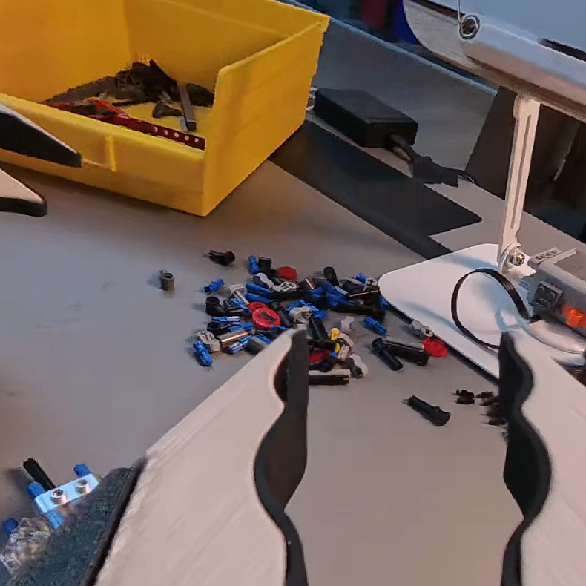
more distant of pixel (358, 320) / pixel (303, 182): Pixel (303, 182).
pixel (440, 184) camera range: 610 mm.
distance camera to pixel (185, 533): 82 mm.
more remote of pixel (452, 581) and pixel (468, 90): Pixel (468, 90).
